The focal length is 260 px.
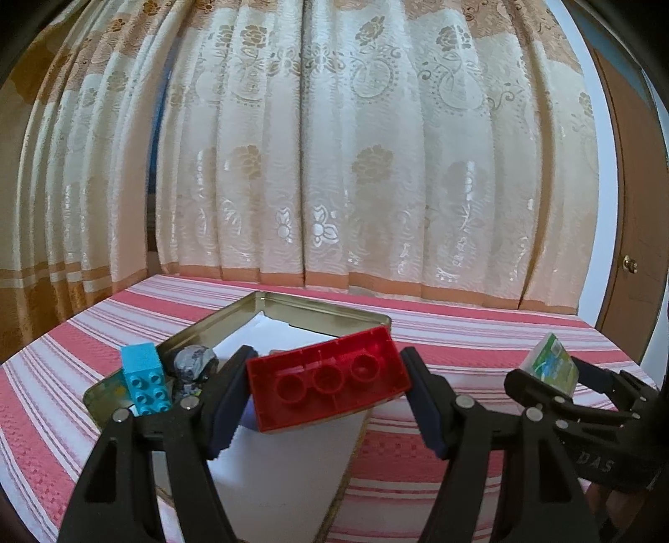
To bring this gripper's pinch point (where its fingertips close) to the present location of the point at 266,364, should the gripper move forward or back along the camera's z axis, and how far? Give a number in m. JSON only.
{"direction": "back", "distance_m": 0.034}

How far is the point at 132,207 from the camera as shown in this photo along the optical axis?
429mm

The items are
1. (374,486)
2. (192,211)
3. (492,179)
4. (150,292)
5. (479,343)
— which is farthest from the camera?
(192,211)

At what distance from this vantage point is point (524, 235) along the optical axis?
1.404 ft

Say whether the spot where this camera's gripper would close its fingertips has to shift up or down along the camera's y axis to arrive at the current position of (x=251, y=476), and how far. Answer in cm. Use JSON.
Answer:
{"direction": "down", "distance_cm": 10.1}

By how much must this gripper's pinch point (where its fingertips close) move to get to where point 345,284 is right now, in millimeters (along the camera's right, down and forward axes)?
(37, -37, 388)

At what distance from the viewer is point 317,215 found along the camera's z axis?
0.464 metres

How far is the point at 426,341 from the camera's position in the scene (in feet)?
1.168

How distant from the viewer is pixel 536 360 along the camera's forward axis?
12.1 centimetres

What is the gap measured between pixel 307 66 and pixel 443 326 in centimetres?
55.9

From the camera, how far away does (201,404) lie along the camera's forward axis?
0.070 metres

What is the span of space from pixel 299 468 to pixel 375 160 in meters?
0.486

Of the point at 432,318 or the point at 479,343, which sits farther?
the point at 432,318

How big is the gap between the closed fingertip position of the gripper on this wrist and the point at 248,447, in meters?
0.116

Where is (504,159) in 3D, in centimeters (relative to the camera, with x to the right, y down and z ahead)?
(37.5, -26.9, 39.8)

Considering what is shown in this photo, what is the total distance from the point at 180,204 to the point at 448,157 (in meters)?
0.579

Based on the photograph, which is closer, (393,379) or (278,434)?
(393,379)

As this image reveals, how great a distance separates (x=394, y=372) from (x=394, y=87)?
0.494 metres

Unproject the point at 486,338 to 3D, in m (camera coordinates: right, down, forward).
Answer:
(0.265, 0.088, 0.362)

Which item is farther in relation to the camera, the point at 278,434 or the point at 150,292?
the point at 150,292

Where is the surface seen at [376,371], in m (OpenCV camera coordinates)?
(0.019, 0.034, 0.096)

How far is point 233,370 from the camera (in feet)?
0.296

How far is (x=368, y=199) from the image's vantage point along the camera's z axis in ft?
1.551

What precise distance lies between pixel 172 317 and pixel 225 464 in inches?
11.41

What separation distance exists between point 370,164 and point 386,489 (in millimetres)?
493

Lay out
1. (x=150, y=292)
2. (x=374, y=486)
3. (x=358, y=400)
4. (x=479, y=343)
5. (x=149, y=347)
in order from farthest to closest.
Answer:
(x=150, y=292)
(x=479, y=343)
(x=149, y=347)
(x=374, y=486)
(x=358, y=400)

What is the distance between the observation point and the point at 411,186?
0.425 meters
